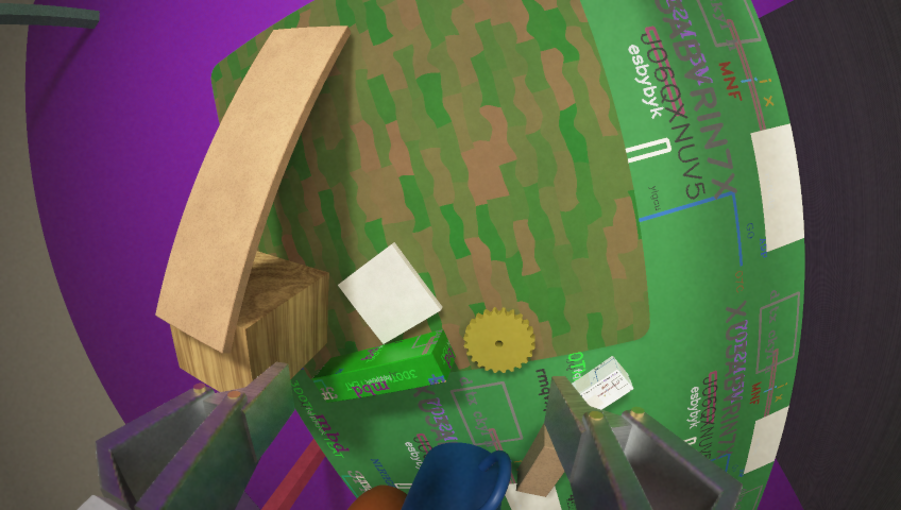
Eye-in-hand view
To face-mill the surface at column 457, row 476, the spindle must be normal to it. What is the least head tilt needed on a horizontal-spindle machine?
2°.
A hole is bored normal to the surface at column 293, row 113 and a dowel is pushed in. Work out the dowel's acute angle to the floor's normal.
29°.
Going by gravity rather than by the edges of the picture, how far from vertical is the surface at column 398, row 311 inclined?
90°.
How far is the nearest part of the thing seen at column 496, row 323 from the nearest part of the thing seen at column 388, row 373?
1.2 centimeters.
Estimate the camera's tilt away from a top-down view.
20°.
